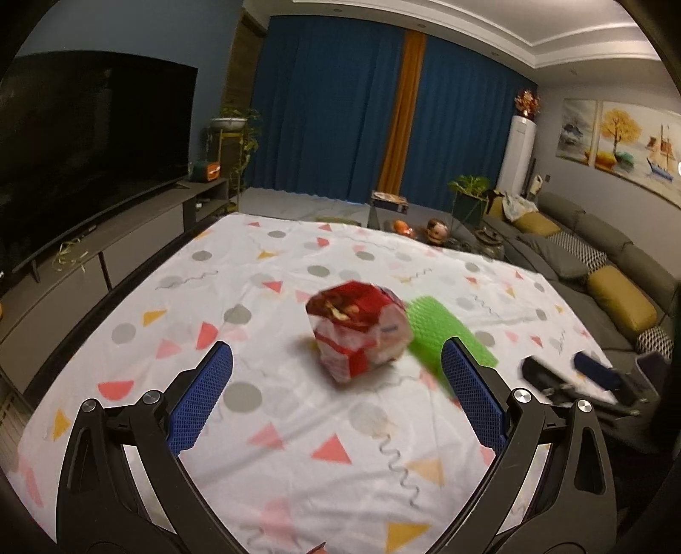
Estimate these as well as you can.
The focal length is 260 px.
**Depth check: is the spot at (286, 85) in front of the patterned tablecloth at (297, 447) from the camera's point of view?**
no

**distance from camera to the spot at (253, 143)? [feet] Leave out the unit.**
6.4

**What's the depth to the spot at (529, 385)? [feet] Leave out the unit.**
0.7

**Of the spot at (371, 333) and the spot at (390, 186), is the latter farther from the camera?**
yes

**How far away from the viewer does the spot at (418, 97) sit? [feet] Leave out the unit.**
8.1

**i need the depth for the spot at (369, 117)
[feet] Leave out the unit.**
8.7

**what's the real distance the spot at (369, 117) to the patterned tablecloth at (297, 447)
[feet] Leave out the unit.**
10.4

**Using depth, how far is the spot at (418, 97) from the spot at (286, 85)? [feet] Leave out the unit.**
5.2

